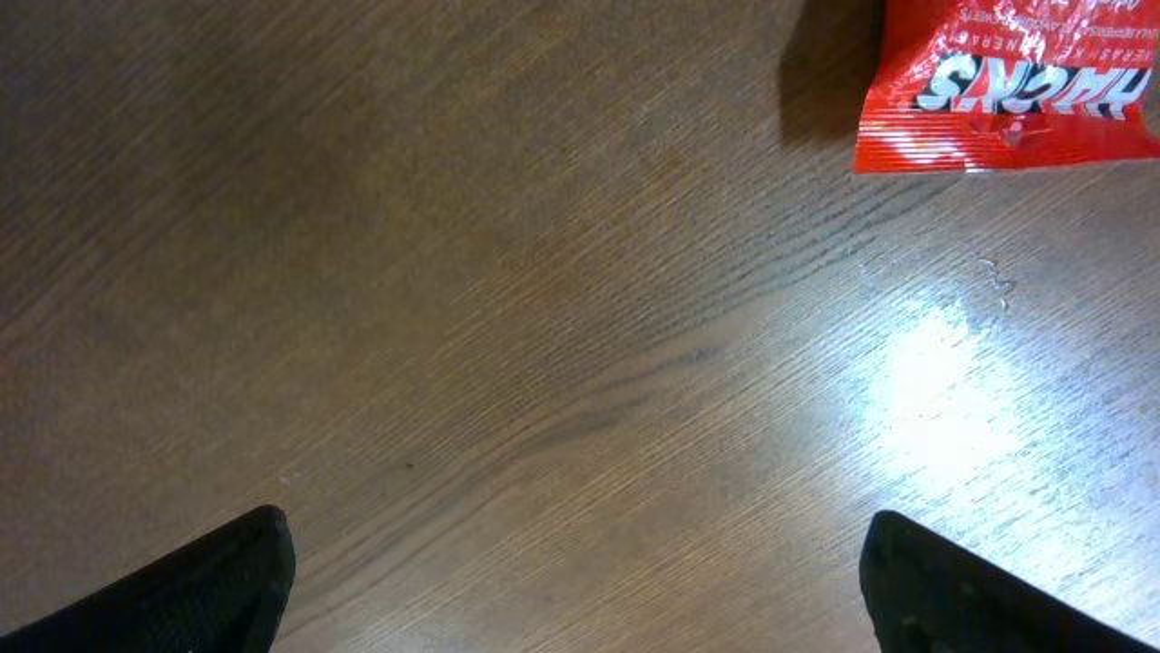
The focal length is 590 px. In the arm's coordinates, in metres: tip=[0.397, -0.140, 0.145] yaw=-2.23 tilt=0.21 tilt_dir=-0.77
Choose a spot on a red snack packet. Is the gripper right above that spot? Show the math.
Red snack packet: at (1012, 78)
Going straight down, the gripper lands at: (568, 329)
Gap right in the picture ≈ 0.148 m
Gap up in the picture ≈ 0.095 m
Picture right, in the arm's axes = (cos(yaw), sin(yaw)) = (cos(-2.23), sin(-2.23)) = (-0.612, -0.790)
Picture up, in the arm's axes = (-sin(yaw), cos(yaw)) = (0.790, -0.612)
Move = gap right × picture right + gap up × picture up = 0.148 × (-0.612, -0.790) + 0.095 × (0.790, -0.612) = (-0.016, -0.175) m
Target = tip + move = (0.397, -0.140) + (-0.016, -0.175) = (0.381, -0.315) m
Distance to move = √((-0.016)² + (-0.175)²) = 0.176 m
Lined up (within 0.02 m)? 0.176 ≥ 0.02, so no
